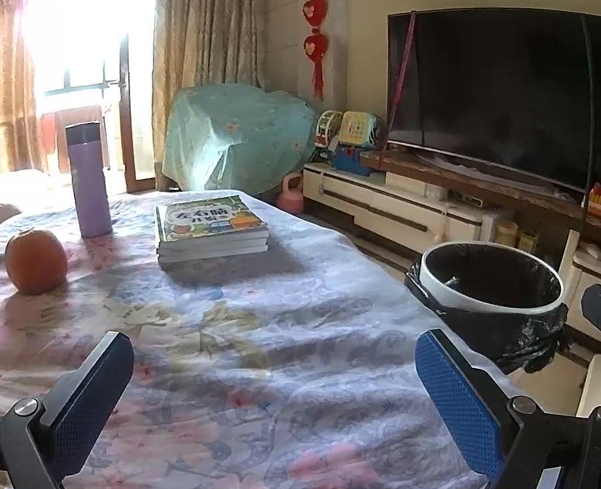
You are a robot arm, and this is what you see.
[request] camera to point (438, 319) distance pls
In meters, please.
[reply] 0.33 metres
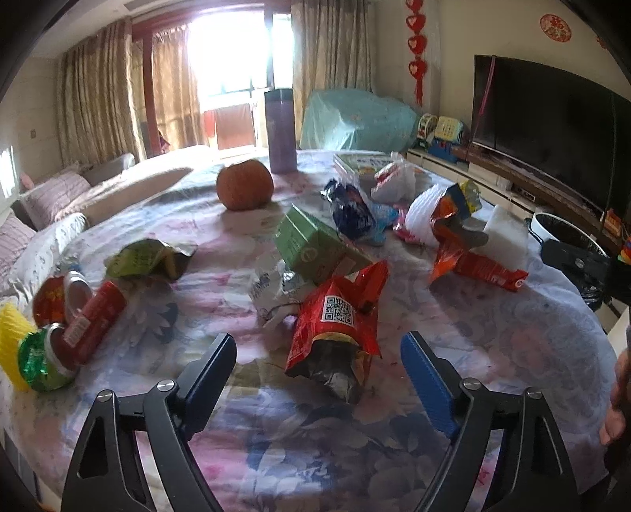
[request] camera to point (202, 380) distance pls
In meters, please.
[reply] 0.07 metres
